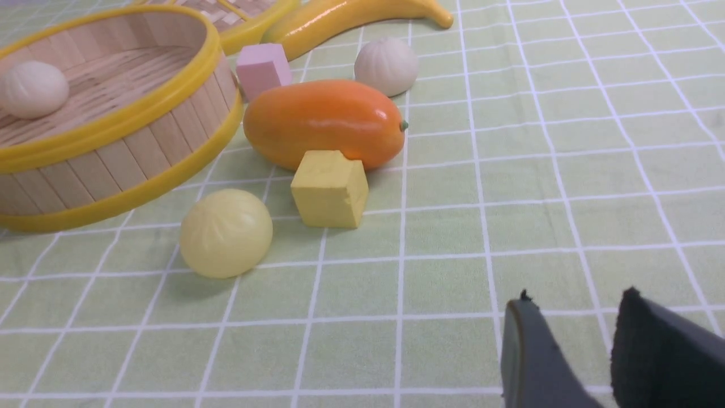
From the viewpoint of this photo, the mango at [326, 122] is 31.2 cm away.
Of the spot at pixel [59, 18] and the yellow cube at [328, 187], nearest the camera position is the yellow cube at [328, 187].
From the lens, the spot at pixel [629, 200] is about 28.6 cm away.
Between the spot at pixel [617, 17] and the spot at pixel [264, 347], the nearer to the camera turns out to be the spot at pixel [264, 347].
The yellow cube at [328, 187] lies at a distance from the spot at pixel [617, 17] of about 29.9 cm.
